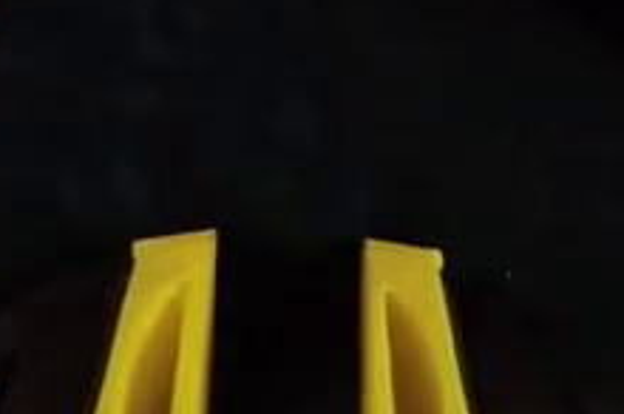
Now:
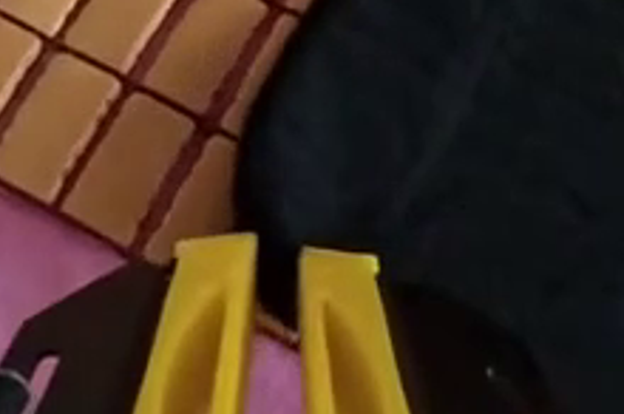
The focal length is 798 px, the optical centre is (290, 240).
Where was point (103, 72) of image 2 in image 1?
out of view
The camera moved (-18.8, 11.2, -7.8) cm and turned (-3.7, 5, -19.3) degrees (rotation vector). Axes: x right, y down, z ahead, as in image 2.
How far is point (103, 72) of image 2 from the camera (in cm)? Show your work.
In image 1: out of view, so can't triangulate
Depth: about 27.2 cm
